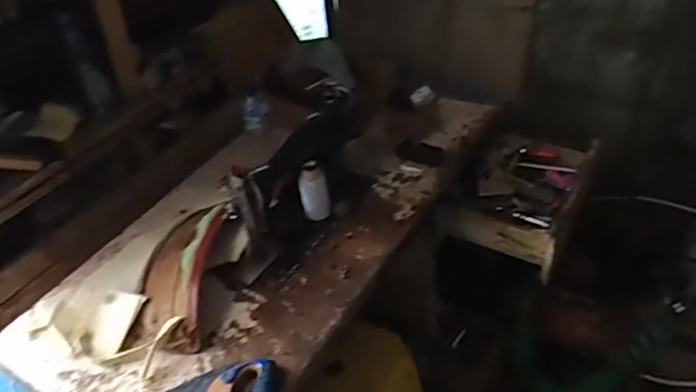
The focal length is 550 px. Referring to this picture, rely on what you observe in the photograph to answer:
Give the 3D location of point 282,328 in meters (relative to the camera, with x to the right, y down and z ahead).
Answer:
(-0.111, 0.225, 0.939)

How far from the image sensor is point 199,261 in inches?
38.72

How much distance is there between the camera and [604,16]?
3.968ft

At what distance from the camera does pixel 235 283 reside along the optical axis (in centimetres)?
104.0

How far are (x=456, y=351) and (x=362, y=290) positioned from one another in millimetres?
599

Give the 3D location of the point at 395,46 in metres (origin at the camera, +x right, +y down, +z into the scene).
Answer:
(0.134, -0.425, 1.566)

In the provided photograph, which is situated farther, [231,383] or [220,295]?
[220,295]

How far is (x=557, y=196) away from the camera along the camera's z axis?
124.3cm

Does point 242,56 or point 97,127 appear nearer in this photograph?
point 97,127

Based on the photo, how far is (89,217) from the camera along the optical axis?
121.1 cm

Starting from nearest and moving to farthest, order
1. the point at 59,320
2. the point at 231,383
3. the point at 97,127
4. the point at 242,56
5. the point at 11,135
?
1. the point at 231,383
2. the point at 59,320
3. the point at 11,135
4. the point at 97,127
5. the point at 242,56

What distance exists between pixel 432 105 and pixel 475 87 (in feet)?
0.815

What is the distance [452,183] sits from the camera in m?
1.278

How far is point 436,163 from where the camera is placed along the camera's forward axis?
1.249m

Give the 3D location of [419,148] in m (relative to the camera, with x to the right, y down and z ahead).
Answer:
(0.164, -0.110, 1.258)

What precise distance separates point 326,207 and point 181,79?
0.576 m

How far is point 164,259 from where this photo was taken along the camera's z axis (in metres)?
1.025

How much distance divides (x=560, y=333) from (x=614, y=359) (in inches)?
5.31

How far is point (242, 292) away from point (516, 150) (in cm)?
74.5

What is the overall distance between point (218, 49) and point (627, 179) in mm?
1117

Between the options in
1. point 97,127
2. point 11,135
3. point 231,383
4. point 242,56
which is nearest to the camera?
point 231,383

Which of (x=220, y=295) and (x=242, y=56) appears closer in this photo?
(x=220, y=295)

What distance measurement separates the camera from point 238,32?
147.3 cm
